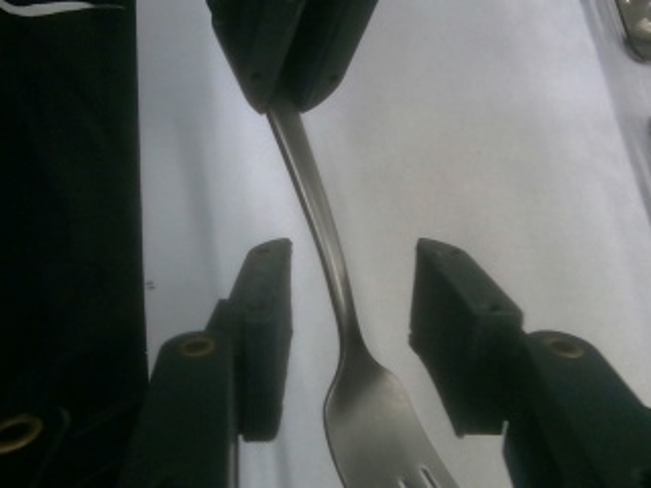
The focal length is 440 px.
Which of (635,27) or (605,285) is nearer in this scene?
(605,285)

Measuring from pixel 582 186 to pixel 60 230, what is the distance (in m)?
0.232

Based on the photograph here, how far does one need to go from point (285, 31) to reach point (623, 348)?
0.650 ft

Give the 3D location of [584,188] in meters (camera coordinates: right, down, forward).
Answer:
(0.125, -0.027, 0.217)

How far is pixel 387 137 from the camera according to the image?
0.621 ft

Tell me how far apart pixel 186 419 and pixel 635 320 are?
219 millimetres

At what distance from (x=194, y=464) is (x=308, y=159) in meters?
0.080

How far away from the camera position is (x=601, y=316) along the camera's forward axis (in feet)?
0.652

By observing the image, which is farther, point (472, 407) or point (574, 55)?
point (574, 55)

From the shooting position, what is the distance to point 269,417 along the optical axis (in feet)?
0.247

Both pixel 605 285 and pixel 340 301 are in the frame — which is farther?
pixel 605 285

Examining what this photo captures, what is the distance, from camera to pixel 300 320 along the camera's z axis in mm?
156

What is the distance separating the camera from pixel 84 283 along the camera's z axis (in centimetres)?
15.6

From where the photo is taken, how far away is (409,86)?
0.658 feet

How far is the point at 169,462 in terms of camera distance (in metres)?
0.047

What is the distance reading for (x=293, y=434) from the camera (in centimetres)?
14.5

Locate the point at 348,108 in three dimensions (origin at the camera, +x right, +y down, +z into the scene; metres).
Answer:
(0.010, -0.057, 0.187)

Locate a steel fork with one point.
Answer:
[330,253]
